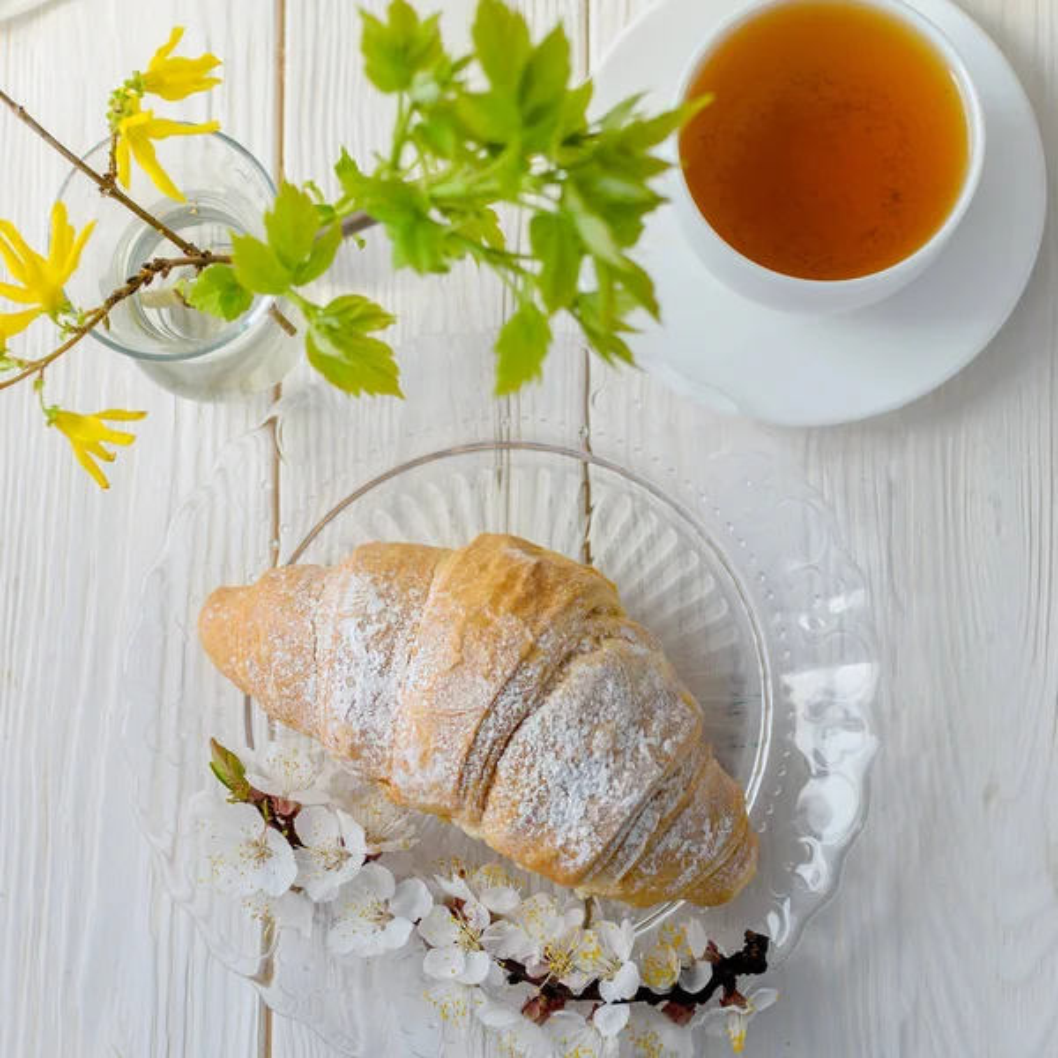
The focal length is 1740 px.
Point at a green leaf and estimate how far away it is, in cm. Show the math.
Location: (353, 346)
Endpoints: (327, 305), (390, 395)
Apparent size = √((390 - 327)² + (395 - 305)²) = 110 px
Actual size ≈ 2.5 cm
Distance from the camera = focal length · actual size / apparent size = 1740 · 2.5 / 110 = 39.5 cm
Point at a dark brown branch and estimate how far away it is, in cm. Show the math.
Location: (676, 997)
Endpoints: (510, 983), (764, 968)
Apparent size = √((764 - 510)² + (983 - 968)²) = 254 px
Actual size ≈ 7.4 cm
Distance from the camera = focal length · actual size / apparent size = 1740 · 7.4 / 254 = 50.7 cm
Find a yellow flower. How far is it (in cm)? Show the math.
Location: (145, 149)
Endpoints: (127, 186), (166, 120)
Apparent size = √((166 - 127)² + (186 - 120)²) = 77 px
Actual size ≈ 2.1 cm
Distance from the camera = focal length · actual size / apparent size = 1740 · 2.1 / 77 = 47.5 cm
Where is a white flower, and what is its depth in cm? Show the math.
Location: (378, 912)
Endpoints: (330, 946), (422, 882)
Apparent size = √((422 - 330)² + (946 - 882)²) = 112 px
Actual size ≈ 3.3 cm
Distance from the camera = focal length · actual size / apparent size = 1740 · 3.3 / 112 = 51.3 cm
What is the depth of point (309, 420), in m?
0.55
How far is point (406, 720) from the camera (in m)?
0.48
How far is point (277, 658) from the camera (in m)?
0.50
